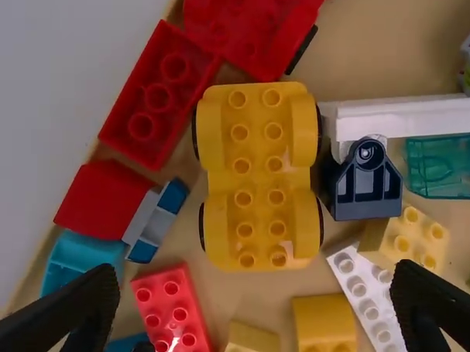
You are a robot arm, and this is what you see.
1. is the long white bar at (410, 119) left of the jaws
no
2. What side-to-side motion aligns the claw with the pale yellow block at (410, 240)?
3.1 inches right
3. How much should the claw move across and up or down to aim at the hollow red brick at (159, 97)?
1.9 inches left and 1.5 inches up
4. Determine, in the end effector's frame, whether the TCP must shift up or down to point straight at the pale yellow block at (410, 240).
down
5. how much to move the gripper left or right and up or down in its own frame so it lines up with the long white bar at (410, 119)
2.7 inches right and 1.3 inches up
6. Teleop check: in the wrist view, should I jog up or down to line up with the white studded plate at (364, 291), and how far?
2.7 inches down
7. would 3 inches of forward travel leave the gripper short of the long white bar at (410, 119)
no
